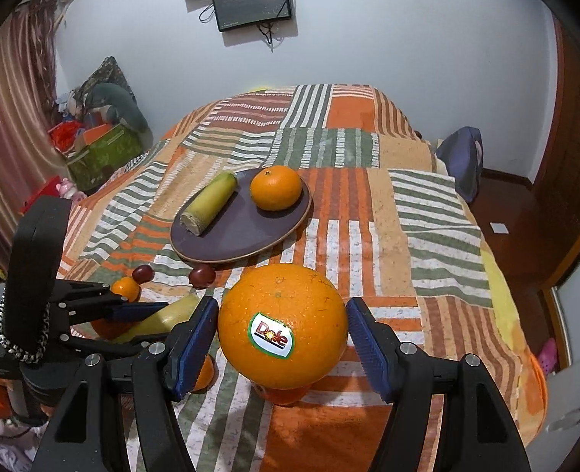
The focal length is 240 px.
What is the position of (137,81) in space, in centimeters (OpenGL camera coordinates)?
(-101.6, 106.8, -109.7)

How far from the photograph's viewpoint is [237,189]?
1.134 feet

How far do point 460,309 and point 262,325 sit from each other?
0.19 metres

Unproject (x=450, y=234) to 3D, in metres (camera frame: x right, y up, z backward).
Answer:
(0.192, 0.003, -0.237)

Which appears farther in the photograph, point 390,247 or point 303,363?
point 390,247

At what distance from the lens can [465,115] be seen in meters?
1.03

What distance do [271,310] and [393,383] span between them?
56mm

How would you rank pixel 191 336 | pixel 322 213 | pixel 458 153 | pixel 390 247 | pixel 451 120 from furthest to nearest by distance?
pixel 451 120 > pixel 458 153 > pixel 322 213 > pixel 390 247 > pixel 191 336

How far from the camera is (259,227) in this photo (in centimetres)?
28.5

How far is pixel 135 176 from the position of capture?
1.490 feet

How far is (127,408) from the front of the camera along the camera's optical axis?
0.397 ft

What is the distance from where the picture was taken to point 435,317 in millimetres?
167

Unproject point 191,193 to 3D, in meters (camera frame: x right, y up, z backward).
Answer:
(-0.169, 0.073, -0.377)

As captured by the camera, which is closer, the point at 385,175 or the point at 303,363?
the point at 303,363

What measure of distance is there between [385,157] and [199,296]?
40.1 cm

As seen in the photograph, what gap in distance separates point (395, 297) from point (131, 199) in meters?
0.48

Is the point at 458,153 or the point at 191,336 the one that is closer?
the point at 191,336

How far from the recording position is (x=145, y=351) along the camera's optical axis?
2.57 inches

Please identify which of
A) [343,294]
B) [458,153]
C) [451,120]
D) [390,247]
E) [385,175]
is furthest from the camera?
[451,120]

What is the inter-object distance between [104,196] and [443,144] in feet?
5.11

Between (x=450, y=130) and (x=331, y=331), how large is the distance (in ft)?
5.33

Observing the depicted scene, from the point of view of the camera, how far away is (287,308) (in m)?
0.09

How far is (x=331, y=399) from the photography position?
140 millimetres
